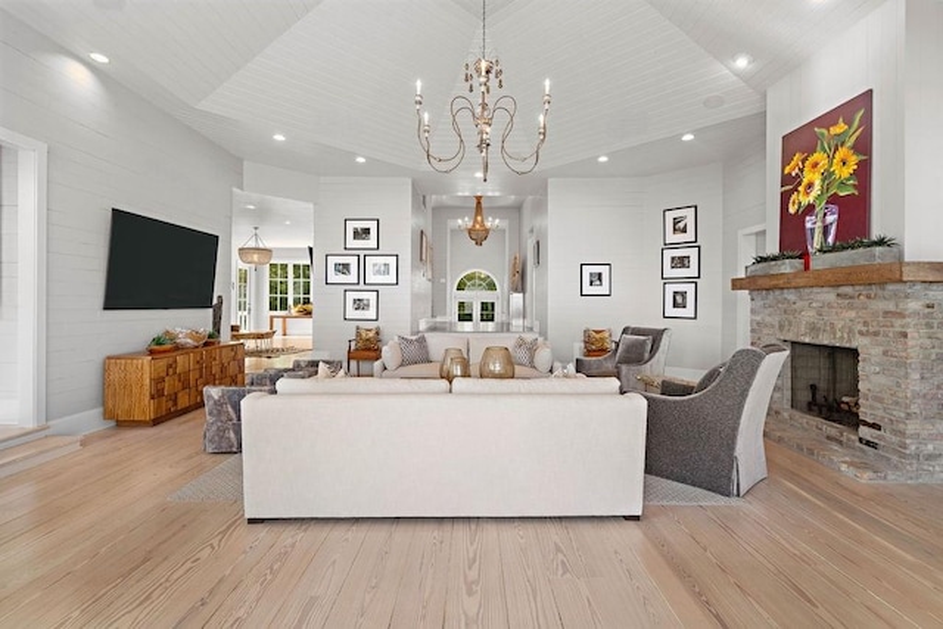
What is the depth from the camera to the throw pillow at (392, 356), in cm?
564.5
